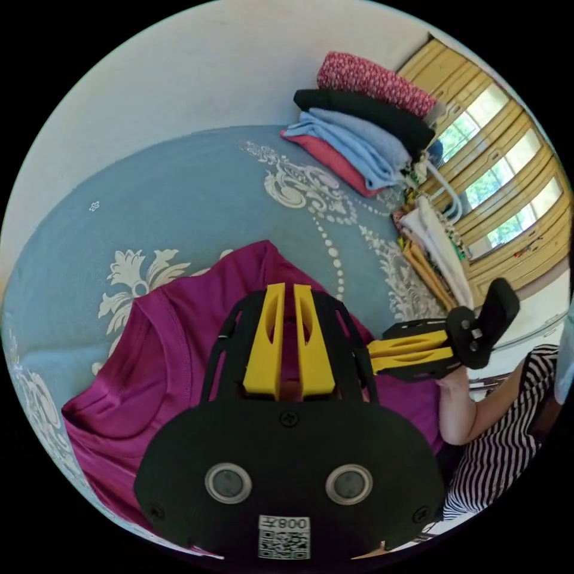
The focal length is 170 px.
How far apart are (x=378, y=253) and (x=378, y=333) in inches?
9.06

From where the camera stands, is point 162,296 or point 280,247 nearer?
point 162,296

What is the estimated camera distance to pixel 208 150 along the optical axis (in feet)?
1.08

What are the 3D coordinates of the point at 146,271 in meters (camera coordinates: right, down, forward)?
(-0.222, -0.032, 0.198)

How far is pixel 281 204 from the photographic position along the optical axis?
34.8 cm

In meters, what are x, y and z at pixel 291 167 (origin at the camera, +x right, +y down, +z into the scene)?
(0.001, -0.382, 0.426)

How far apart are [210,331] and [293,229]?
9.82 inches

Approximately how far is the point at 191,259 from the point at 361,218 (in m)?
0.47

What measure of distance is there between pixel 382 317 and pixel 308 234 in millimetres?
248

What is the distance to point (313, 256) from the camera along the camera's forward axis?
32.8 cm

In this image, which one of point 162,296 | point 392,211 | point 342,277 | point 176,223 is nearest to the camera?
point 162,296

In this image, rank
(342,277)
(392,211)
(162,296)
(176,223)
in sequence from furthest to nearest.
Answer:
1. (392,211)
2. (342,277)
3. (176,223)
4. (162,296)

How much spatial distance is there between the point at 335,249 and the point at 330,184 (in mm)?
278

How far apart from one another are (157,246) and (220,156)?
0.32 m

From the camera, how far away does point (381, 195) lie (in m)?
0.63

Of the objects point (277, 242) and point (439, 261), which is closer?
point (277, 242)

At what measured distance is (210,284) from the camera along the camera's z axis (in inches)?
8.24

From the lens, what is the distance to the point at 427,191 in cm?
95.7

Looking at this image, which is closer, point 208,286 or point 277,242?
point 208,286

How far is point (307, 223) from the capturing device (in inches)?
14.02

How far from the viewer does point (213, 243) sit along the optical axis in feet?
0.84

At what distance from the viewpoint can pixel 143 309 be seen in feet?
0.51

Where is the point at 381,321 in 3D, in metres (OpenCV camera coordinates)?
(0.202, 0.064, 0.337)
